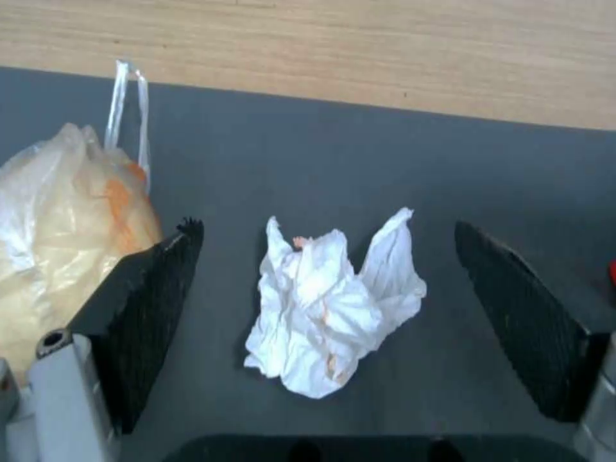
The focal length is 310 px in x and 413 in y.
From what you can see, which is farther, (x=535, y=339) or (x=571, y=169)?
(x=571, y=169)

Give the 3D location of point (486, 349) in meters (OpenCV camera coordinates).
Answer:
(0.095, 0.048, 0.166)

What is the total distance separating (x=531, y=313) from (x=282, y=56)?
0.233 metres

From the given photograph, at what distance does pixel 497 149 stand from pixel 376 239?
143 millimetres

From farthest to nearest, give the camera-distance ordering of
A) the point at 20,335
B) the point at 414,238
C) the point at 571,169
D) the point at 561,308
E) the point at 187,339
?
the point at 571,169, the point at 414,238, the point at 187,339, the point at 20,335, the point at 561,308

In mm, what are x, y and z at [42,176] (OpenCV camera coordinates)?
(-92, -14, 107)

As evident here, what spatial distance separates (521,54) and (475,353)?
0.906ft

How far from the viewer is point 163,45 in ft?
0.818

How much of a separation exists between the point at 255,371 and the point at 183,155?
0.114 meters

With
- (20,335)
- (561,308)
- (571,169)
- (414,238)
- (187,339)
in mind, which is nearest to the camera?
(561,308)

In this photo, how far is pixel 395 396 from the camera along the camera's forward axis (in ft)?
0.492

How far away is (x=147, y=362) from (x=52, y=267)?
0.052 m

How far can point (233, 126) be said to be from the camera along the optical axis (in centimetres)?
21.6

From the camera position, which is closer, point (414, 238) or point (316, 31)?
point (414, 238)

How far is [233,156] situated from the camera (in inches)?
8.05

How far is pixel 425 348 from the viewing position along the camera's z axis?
6.40 inches

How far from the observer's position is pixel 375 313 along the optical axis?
145mm

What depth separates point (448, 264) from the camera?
0.188m

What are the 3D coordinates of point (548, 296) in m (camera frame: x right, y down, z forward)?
(0.062, 0.013, 0.081)

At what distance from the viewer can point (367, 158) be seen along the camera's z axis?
8.68 inches

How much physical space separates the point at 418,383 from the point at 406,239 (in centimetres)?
5.5

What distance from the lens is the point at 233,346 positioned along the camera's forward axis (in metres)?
0.151

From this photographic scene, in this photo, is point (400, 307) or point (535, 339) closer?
point (535, 339)
